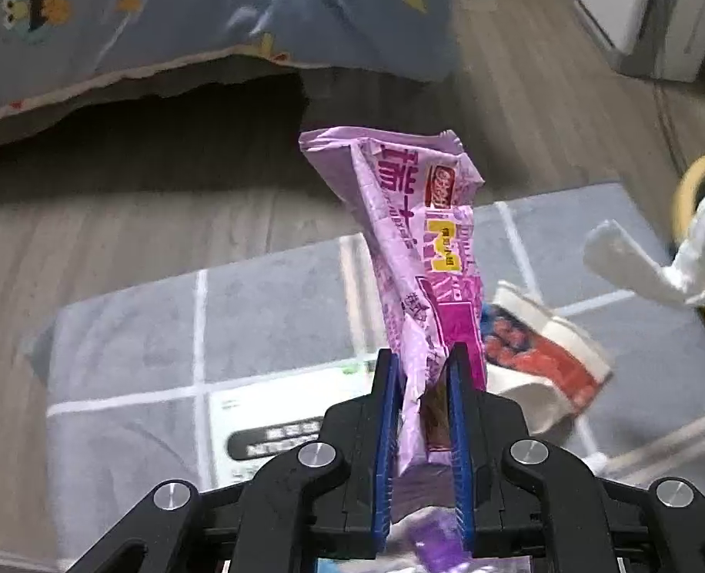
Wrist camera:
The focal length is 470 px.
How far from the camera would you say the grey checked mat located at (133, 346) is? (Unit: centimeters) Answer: Approx. 33.5 centimeters
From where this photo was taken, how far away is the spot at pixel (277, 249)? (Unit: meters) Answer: Approx. 0.661 meters
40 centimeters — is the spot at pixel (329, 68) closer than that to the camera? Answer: No
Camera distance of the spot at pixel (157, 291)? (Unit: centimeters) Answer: Approx. 35.8 centimeters
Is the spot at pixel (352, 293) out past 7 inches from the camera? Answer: Yes
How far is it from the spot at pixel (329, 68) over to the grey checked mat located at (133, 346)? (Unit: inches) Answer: Approx. 17.7 inches
